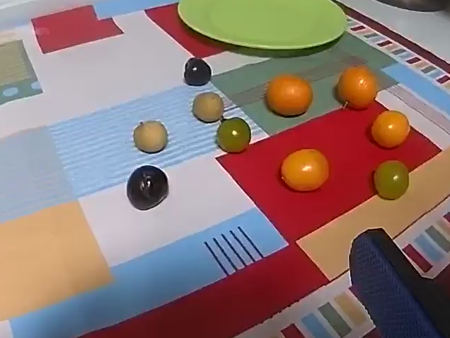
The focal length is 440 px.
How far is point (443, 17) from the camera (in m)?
0.60
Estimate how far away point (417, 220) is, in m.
0.28
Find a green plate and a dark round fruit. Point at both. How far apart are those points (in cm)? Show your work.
Green plate: pixel (252, 15), depth ~ 57.2 cm
Dark round fruit: pixel (146, 181), depth ~ 29.7 cm
Difference across the image ~ 21.6 cm
Depth difference = 57.2 - 29.7 = 27.5 cm
Total distance = sqrt(difference across the image**2 + depth difference**2) = sqrt(21.6**2 + 27.5**2) = 35.0 cm
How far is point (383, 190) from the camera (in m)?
0.30
